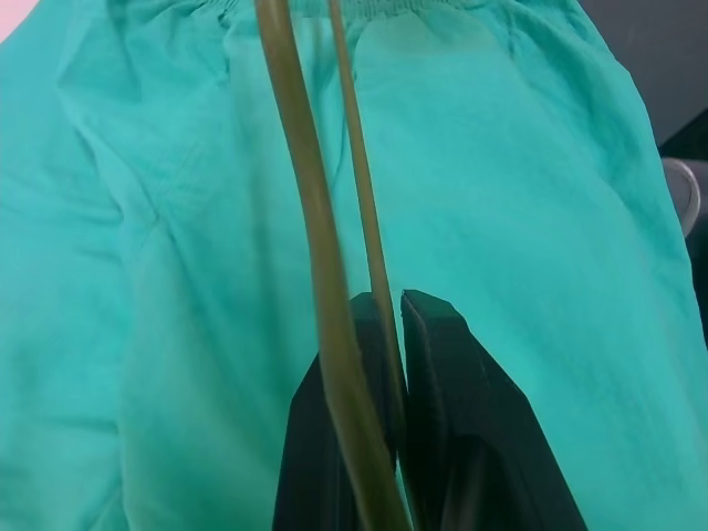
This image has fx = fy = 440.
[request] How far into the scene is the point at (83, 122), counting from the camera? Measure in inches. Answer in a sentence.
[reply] The estimated depth of the point at (83, 122) from the camera is 7.3 inches.
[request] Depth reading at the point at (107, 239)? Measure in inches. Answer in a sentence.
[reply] Looking through the camera, the point at (107, 239) is about 6.5 inches away.
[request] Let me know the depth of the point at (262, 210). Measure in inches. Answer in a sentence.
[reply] From the look of it, the point at (262, 210) is 6.4 inches from the camera.
